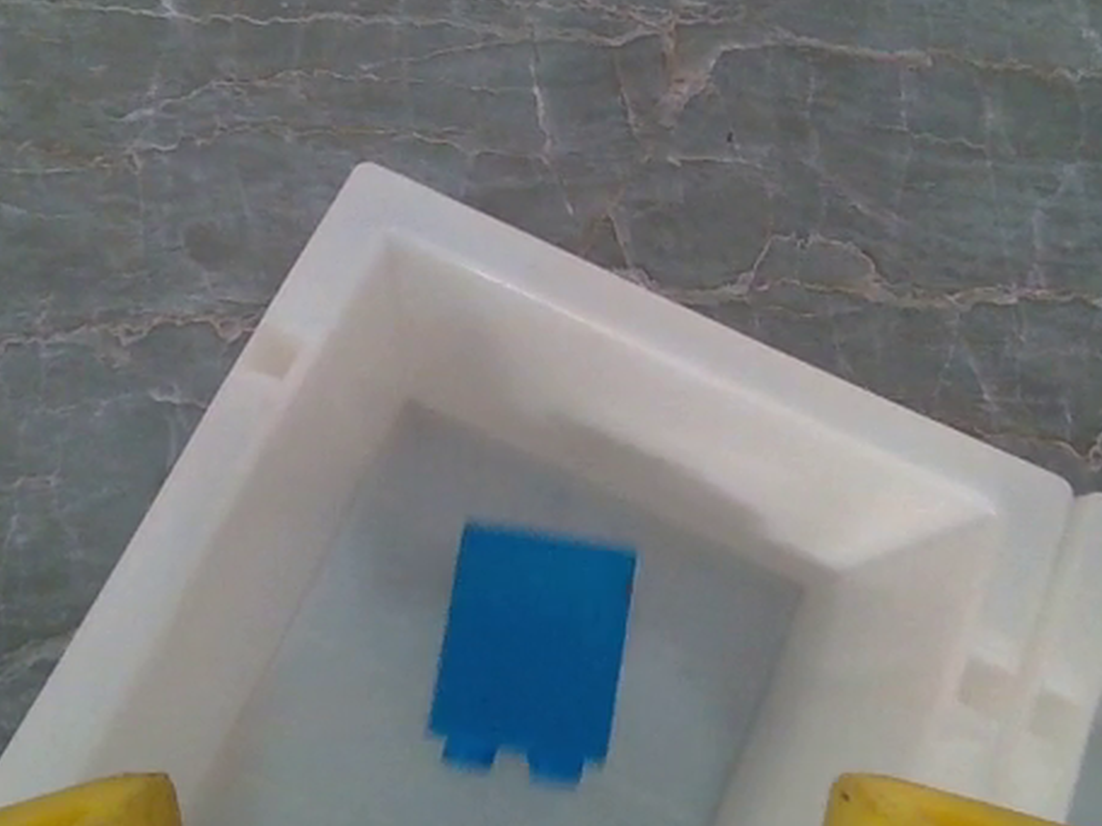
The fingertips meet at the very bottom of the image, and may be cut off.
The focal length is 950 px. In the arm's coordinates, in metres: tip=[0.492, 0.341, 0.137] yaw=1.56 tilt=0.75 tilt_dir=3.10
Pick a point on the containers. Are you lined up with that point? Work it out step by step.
Containers: pixel (515, 339)
Where the gripper would land if lowered vertically: (488, 786)
Gap right in the picture ≈ 0.004 m
Gap up in the picture ≈ 0.074 m
Picture right, in the arm's axes = (cos(yaw), sin(yaw)) = (cos(1.56), sin(1.56)) = (0.011, 1.000)
Picture up, in the arm's axes = (-sin(yaw), cos(yaw)) = (-1.000, 0.011)
Move = gap right × picture right + gap up × picture up = 0.004 × (0.011, 1.000) + 0.074 × (-1.000, 0.011) = (-0.074, 0.005) m
Target = tip + move = (0.492, 0.341) + (-0.074, 0.005) = (0.418, 0.346) m
Distance to move = √((-0.074)² + 0.005²) = 0.074 m
Lined up (within 0.02 m)? 0.074 ≥ 0.02, so no
